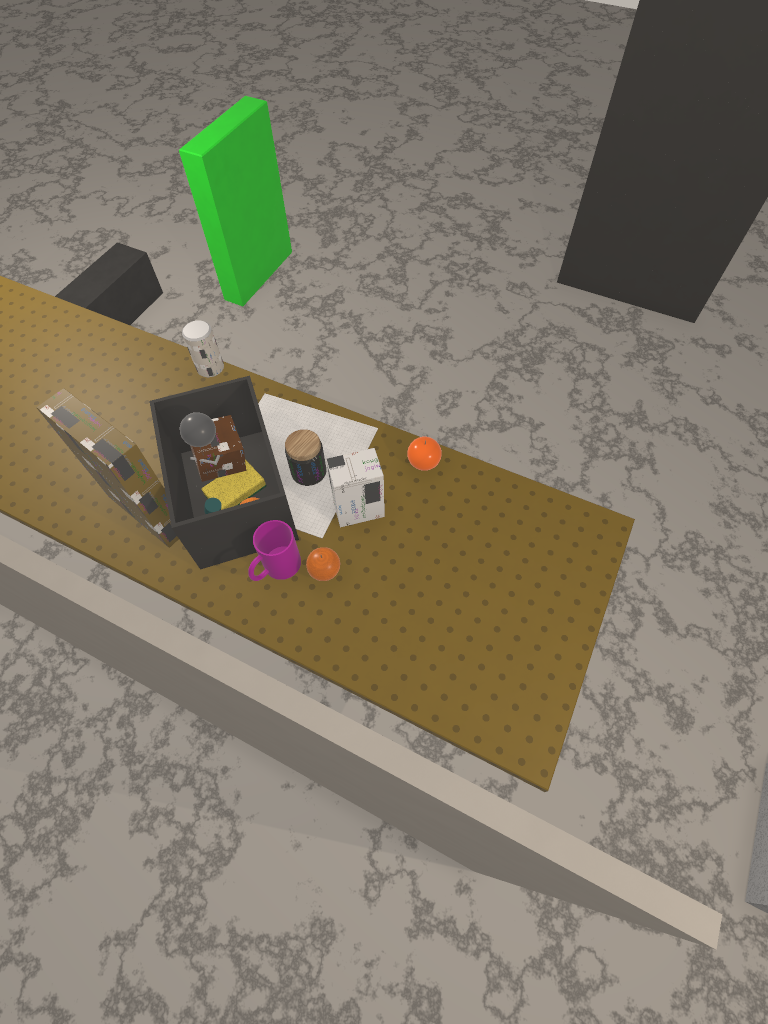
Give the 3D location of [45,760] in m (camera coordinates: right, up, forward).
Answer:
(-0.898, -0.659, 1.517)

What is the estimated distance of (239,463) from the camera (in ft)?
3.846

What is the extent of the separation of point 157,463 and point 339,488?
0.470m

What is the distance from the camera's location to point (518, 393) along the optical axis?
214.1cm

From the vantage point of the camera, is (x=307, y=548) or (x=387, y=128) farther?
(x=387, y=128)

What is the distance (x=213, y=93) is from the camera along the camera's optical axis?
331.5cm

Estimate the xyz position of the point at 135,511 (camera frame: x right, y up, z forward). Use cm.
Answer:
(-47.1, 0.1, 108.3)

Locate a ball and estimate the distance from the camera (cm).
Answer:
(197,429), 107.8 cm

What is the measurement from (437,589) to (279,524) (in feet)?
1.063

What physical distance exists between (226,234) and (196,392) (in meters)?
1.292

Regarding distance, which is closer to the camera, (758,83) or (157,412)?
(157,412)

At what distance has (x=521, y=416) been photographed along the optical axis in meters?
2.086

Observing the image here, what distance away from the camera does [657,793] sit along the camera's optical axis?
1.461m

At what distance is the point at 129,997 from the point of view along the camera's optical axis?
49.97 inches

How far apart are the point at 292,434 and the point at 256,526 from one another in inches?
8.38

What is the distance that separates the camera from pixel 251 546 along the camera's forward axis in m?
1.113

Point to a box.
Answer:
[111, 462]

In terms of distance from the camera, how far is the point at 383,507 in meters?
1.143

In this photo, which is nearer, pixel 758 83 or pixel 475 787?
pixel 475 787
